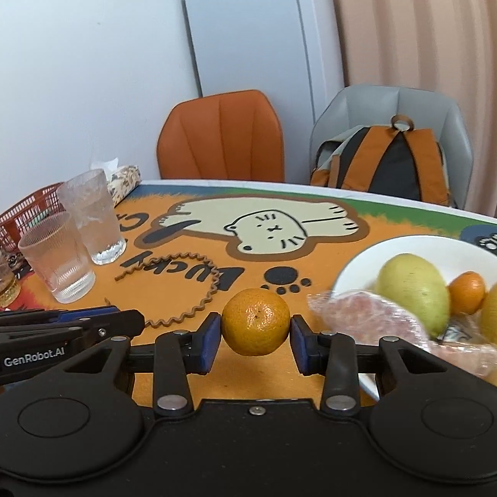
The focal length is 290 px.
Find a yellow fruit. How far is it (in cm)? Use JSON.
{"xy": [256, 317], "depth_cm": 13.3}
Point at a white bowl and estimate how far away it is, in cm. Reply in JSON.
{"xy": [452, 256], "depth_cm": 24.3}
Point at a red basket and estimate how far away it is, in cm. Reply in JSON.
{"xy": [42, 202], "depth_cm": 49.9}
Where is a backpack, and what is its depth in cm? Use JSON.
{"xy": [391, 160], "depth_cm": 61.1}
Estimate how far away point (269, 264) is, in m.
0.33
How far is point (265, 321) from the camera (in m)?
0.13
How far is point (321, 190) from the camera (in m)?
0.48
